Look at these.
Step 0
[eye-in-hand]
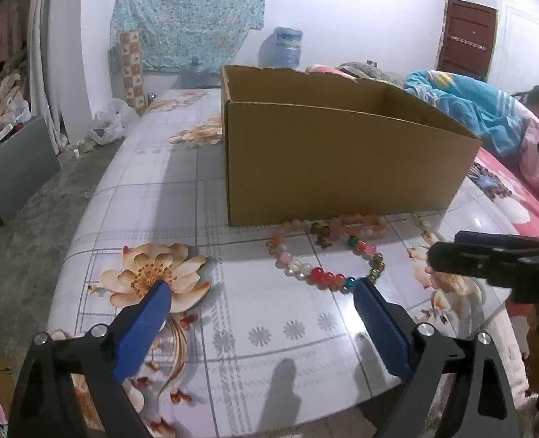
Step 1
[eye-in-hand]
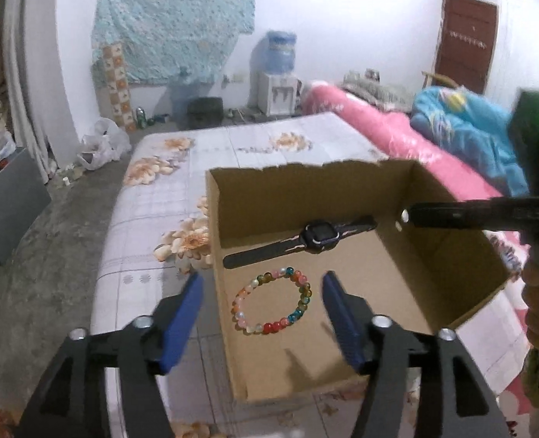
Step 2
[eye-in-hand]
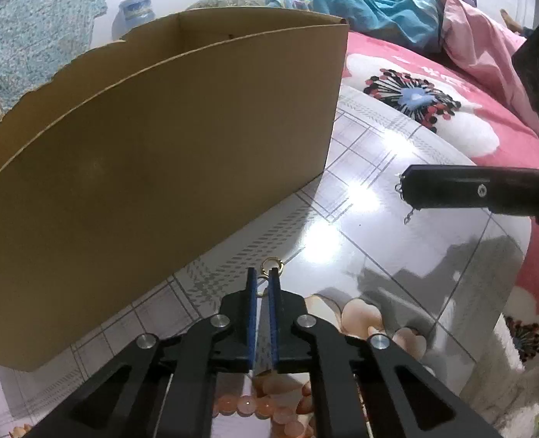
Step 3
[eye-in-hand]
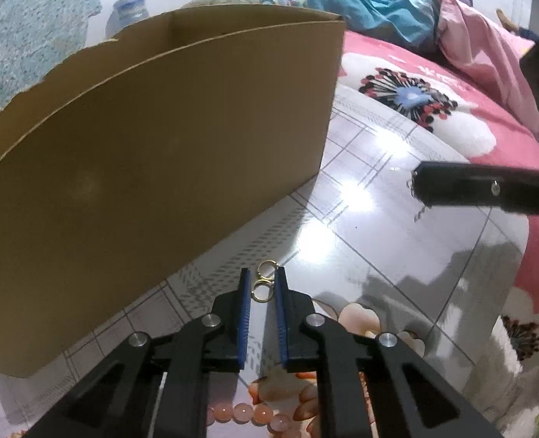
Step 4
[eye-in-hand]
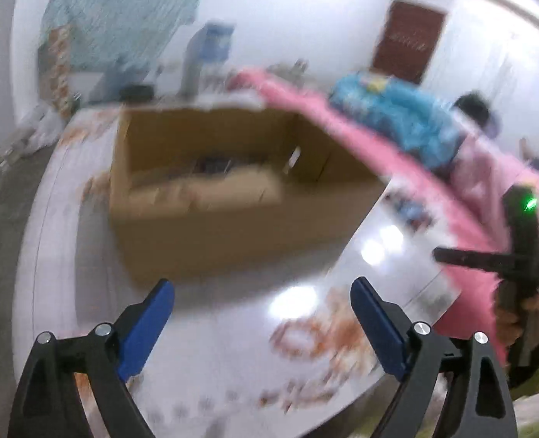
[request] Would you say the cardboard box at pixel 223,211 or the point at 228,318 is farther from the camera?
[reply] the point at 228,318
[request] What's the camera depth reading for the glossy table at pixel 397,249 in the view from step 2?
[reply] approx. 13.2 cm
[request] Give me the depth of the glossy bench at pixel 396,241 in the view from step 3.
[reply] approx. 13.4 cm
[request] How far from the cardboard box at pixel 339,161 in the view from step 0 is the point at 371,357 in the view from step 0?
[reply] approx. 14.7 cm
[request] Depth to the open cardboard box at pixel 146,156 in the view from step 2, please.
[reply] approx. 7.0 cm
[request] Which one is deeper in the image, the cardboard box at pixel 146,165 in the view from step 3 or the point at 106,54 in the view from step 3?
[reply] the point at 106,54 in the view from step 3
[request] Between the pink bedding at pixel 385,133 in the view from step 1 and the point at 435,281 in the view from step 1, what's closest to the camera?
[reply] the point at 435,281 in the view from step 1
